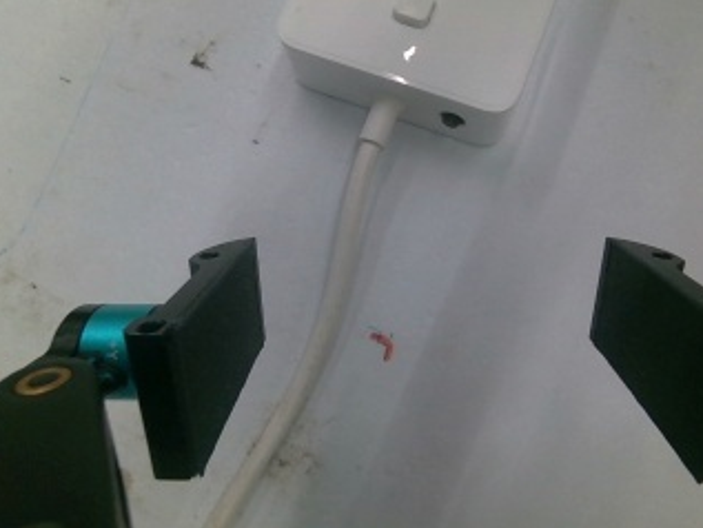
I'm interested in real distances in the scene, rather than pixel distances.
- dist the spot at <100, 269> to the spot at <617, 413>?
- 0.200 metres.
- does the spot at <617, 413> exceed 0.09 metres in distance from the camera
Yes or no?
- Yes.
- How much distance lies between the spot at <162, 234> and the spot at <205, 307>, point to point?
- 0.121 metres.
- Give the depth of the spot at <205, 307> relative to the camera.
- 0.084 metres.
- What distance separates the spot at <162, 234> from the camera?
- 0.193 metres.
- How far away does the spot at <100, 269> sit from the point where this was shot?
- 0.195 metres.
